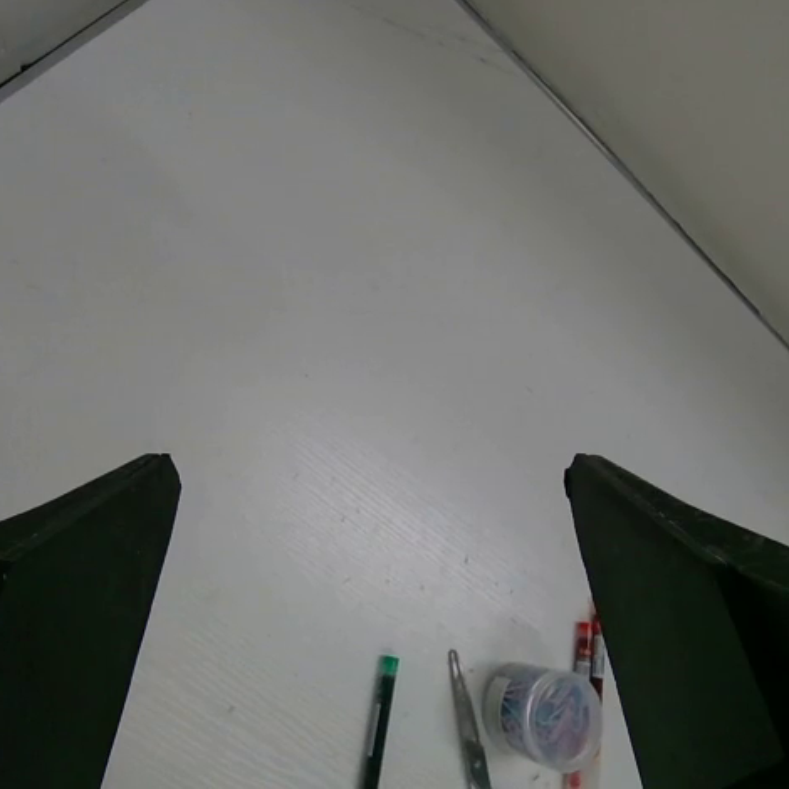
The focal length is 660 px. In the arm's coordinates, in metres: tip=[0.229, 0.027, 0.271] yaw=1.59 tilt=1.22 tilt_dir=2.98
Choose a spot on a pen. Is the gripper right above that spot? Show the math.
Pen: at (380, 726)
Where the gripper would land: (181, 542)
Gap right in the image ≈ 0.126 m
Gap up in the image ≈ -0.106 m
Image right, in the arm's axes = (cos(yaw), sin(yaw)) = (cos(1.59), sin(1.59)) = (-0.019, 1.000)
Image up, in the arm's axes = (-sin(yaw), cos(yaw)) = (-1.000, -0.019)
Move = gap right × image right + gap up × image up = 0.126 × (-0.019, 1.000) + (-0.106) × (-1.000, -0.019) = (0.104, 0.128) m
New position = tip + move = (0.229, 0.027) + (0.104, 0.128) = (0.333, 0.155) m
Distance to move = √(0.104² + 0.128²) = 0.165 m
Lined up (within 0.02 m)? 0.165 ≥ 0.02, so no
